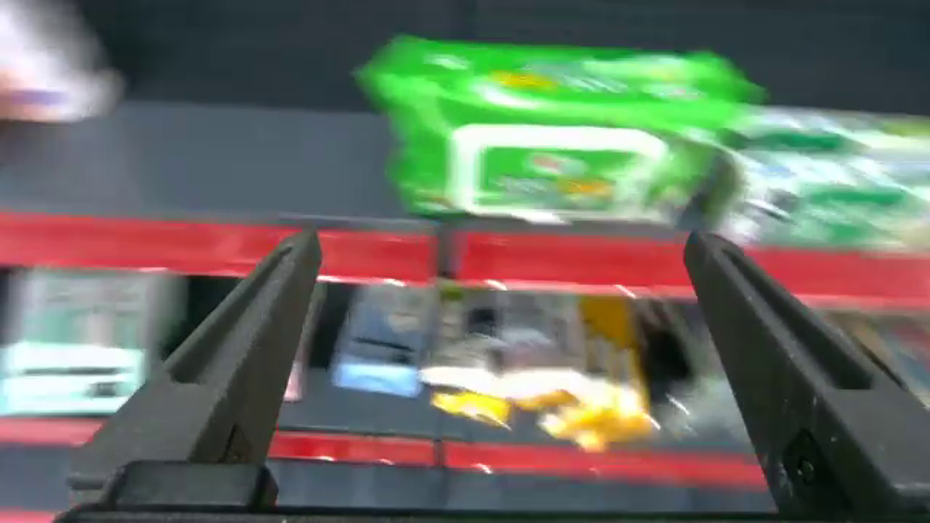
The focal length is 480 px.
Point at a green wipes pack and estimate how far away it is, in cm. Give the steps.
Location: (550, 132)
Endpoints: (550, 218), (559, 48)
Span in pixels = √((559 - 550)² + (218 - 48)²) = 170 px
Actual span ≈ 11.1 cm
Distance from the camera = focal length · actual span / span in pixels = 480 · 11.1 / 170 = 31.3 cm
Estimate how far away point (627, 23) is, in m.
0.527
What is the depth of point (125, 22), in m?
0.503
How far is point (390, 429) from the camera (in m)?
0.683
